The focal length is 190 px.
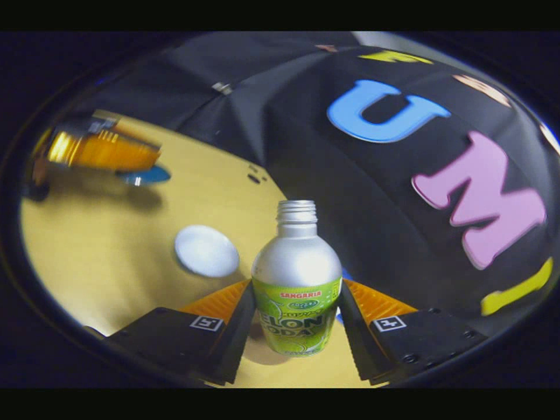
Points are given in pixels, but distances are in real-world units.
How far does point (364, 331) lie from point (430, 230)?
15.66 inches

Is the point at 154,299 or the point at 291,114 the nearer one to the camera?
the point at 154,299

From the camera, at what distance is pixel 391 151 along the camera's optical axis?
14.75 inches

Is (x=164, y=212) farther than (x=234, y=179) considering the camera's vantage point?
No

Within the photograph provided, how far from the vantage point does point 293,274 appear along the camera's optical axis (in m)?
0.100

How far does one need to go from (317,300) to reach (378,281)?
1.354 feet

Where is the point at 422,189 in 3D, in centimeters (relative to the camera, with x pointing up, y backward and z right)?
(5.6, -33.2, 32.6)

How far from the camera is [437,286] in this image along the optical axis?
0.292m

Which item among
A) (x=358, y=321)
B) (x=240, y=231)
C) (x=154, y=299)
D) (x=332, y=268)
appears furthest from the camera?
(x=240, y=231)

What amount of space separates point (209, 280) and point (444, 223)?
477mm

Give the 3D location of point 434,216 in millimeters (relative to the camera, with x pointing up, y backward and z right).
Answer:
(-13, -313, 351)

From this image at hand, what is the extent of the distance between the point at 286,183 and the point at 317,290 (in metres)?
0.503

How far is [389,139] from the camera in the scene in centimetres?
37.3

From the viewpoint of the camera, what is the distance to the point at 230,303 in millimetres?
101

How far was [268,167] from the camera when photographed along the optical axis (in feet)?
2.019

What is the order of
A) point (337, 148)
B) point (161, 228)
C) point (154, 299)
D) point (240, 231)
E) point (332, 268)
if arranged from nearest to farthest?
1. point (332, 268)
2. point (154, 299)
3. point (161, 228)
4. point (240, 231)
5. point (337, 148)

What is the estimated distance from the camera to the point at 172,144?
0.441 m

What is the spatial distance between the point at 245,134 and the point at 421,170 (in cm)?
52.8

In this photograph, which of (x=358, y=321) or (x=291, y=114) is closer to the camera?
(x=358, y=321)

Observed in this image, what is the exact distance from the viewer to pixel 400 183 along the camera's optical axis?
14.48 inches

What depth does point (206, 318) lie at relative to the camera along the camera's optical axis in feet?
0.242

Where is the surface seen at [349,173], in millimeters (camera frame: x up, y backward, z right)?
(110, -454, 180)

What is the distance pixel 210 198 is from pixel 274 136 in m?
0.327
